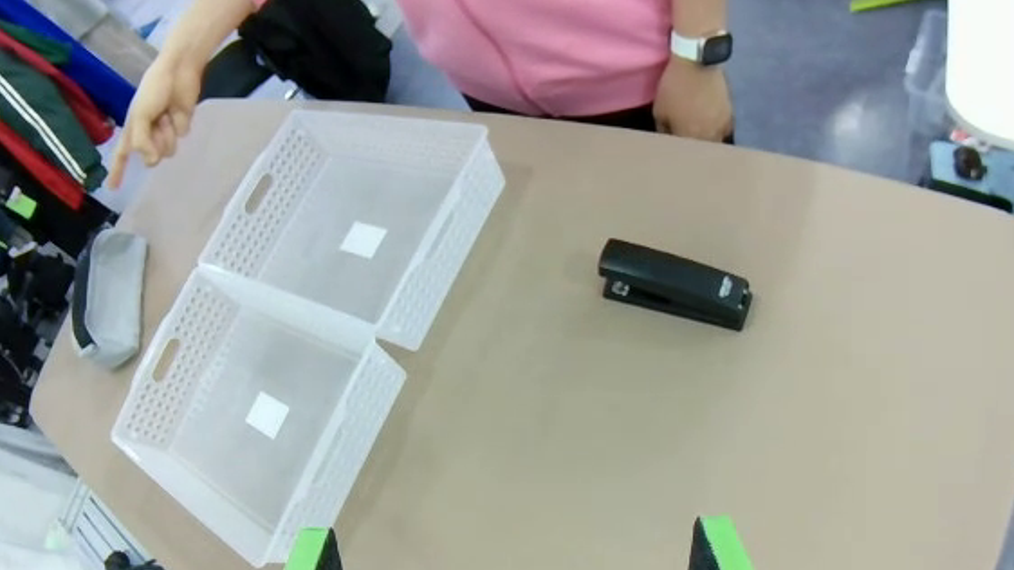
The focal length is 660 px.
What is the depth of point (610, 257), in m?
0.488
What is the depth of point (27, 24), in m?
1.409
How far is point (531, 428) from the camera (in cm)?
51.9
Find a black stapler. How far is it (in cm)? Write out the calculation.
Position in the image: (675, 284)
Edges: (597, 265), (749, 304)
Size in the image = √((749 - 597)² + (304 - 265)²) = 157 px
Real size ≈ 11.8 cm
Depth = focal length · real size / size in the image = 660 · 11.8 / 157 = 49.6 cm
